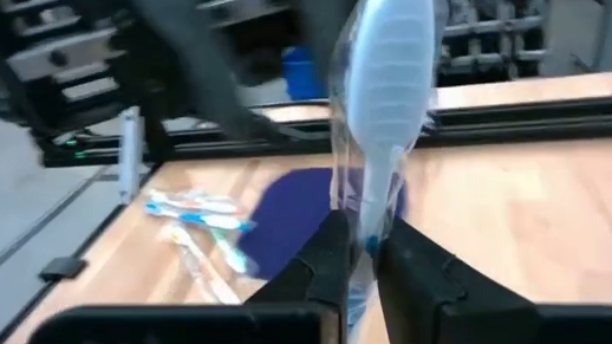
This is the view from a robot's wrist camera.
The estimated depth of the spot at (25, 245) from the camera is 215 centimeters.
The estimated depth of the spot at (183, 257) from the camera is 46 centimeters.
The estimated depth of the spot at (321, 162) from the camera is 55 centimeters.
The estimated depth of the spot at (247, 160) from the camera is 60 centimeters.
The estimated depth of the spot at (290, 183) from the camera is 53 centimeters.
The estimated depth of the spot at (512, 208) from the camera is 40 centimeters.
